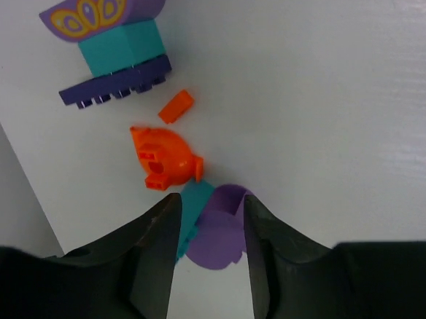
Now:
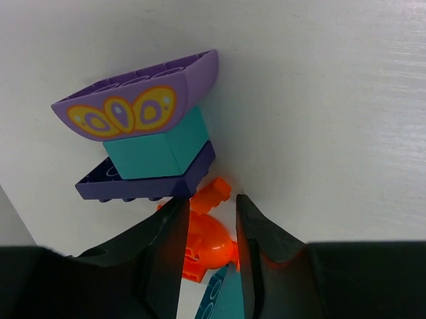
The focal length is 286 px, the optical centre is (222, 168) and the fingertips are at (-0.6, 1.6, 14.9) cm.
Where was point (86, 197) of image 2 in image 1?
[67, 101]
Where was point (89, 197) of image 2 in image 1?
[70, 102]
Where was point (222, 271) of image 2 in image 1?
[187, 186]
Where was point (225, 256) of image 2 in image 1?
[187, 169]
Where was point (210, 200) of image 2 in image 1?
[174, 110]
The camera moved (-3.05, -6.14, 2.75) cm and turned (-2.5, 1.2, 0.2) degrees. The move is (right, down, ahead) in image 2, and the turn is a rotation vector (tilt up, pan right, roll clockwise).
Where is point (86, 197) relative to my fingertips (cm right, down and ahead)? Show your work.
Same point in image 1: (67, 101)
Lens distortion: small
Without the rotation = (67, 101) rotated by (2.5, -1.2, -0.2) degrees = (57, 87)
Parallax in y = 87 - 197 = -110 px
Pixels from centre = 87 - 168 = -81 px
Depth = (focal length · move down - pixels from centre · move ahead) / parallax = (286 · (-6.14) - (-81) · 2.75) / (-110) = (-1756.04 - (-222.75)) / (-110) = -1533.29 / (-110) = 13.9 cm
Right of the camera = (x - centre x) · depth / focal length = (86 - 222) · 13.9 / 286 = -6.6 cm
Down from the camera = (y - centre y) · depth / focal length = (197 - 168) · 13.9 / 286 = 1.4 cm
Offset = (right, down, depth) - fingertips = (-6.6, 1.4, 13.9) - (-0.6, 1.6, 14.9) = (-6.0, -0.2, -1.0) cm
Would the fingertips close on that exact spot? no
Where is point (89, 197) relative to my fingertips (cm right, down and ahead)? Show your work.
Same point in image 1: (70, 102)
Lens distortion: small
Without the rotation = (70, 102) rotated by (2.5, -1.2, -0.2) degrees = (60, 88)
Parallax in y = 88 - 197 = -109 px
Pixels from centre = 88 - 168 = -80 px
Depth = (focal length · move down - pixels from centre · move ahead) / parallax = (286 · (-6.14) - (-80) · 2.75) / (-109) = (-1756.04 - (-220)) / (-109) = -1536.04 / (-109) = 14.1 cm
Right of the camera = (x - centre x) · depth / focal length = (89 - 222) · 14.1 / 286 = -6.6 cm
Down from the camera = (y - centre y) · depth / focal length = (197 - 168) · 14.1 / 286 = 1.4 cm
Offset = (right, down, depth) - fingertips = (-6.6, 1.4, 14.1) - (-0.6, 1.6, 14.9) = (-6.0, -0.2, -0.8) cm
Would the fingertips close on that exact spot? no
